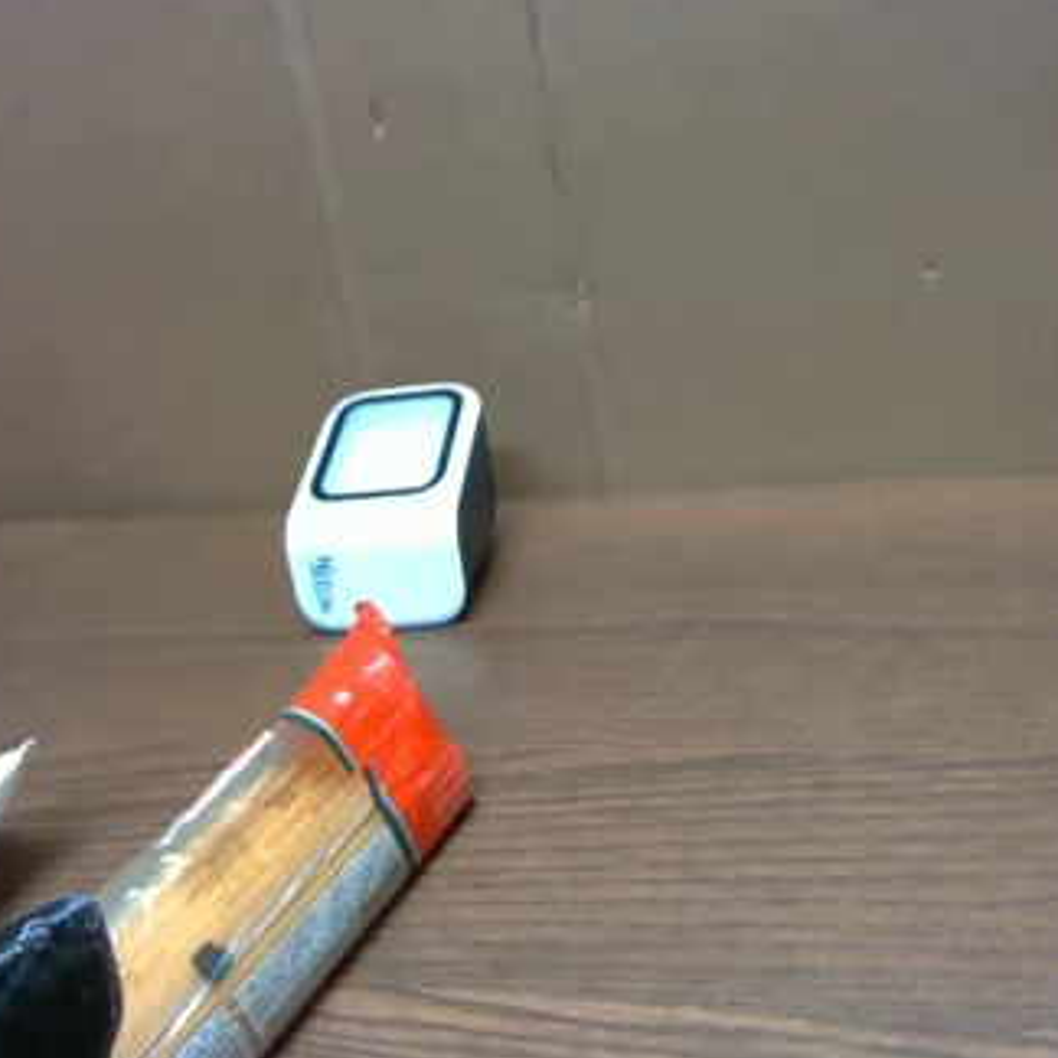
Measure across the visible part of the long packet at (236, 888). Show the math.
Actual size ≈ 6.3 cm
Endpoints: (168, 831), (330, 968)
Apparent size = √((330 − 168)² + (968 − 831)²) = 212 px
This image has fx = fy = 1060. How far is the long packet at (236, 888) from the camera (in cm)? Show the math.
Distance = focal length × actual size / apparent size = 1060 × 6.3 / 212 = 31.5 cm
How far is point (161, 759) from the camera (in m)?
0.462
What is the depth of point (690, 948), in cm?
32.8
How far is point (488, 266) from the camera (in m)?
0.620
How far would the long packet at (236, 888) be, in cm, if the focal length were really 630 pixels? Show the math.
Distance = focal length × actual size / apparent size = 630 × 6.3 / 212 = 18.7 cm
